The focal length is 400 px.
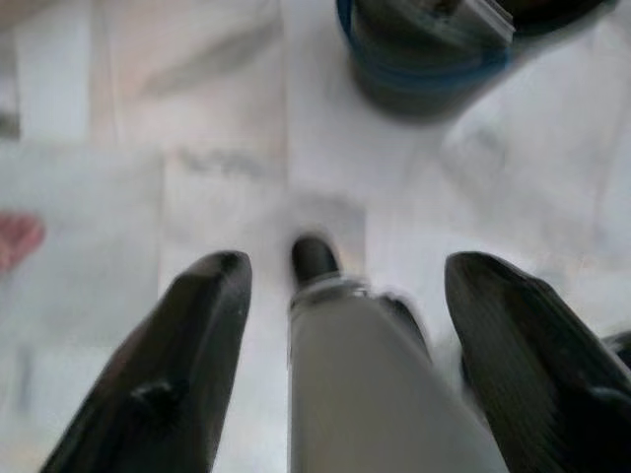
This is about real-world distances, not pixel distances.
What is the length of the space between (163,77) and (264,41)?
0.585 feet

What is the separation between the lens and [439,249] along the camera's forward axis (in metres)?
0.648

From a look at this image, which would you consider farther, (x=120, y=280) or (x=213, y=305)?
(x=120, y=280)

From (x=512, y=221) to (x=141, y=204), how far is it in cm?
60.0

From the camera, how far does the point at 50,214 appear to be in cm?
63.2

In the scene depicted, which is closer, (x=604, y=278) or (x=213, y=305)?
(x=213, y=305)

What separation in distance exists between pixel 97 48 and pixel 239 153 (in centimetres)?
29.7

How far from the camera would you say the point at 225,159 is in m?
0.644

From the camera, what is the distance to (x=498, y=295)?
3.01 inches

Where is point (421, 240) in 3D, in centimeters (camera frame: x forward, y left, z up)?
(64.9, -16.7, -1.4)

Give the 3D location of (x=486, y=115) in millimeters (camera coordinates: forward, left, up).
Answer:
(676, -284, 196)

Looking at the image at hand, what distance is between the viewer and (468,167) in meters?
0.666

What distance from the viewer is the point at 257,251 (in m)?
0.632

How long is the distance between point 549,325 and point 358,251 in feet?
1.892

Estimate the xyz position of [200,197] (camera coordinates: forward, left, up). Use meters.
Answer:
(0.634, 0.186, 0.054)

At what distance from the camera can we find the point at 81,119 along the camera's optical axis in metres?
0.648

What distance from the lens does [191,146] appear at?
2.116 ft

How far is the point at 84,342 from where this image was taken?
2.022 feet

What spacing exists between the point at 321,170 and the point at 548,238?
39.1cm

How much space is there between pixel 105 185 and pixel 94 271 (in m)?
0.136
